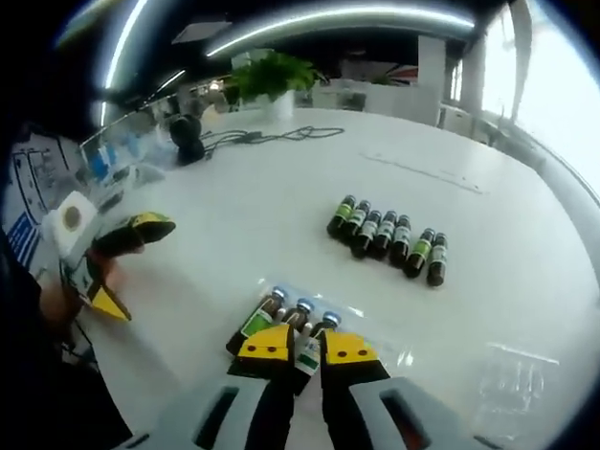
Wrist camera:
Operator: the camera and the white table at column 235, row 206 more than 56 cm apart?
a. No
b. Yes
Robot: a.
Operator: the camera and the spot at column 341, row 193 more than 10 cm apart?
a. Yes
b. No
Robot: a.
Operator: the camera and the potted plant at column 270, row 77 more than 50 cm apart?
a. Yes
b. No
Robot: a.
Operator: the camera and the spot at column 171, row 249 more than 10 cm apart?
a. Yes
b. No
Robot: a.
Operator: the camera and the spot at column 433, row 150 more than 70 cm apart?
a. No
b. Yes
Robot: a.
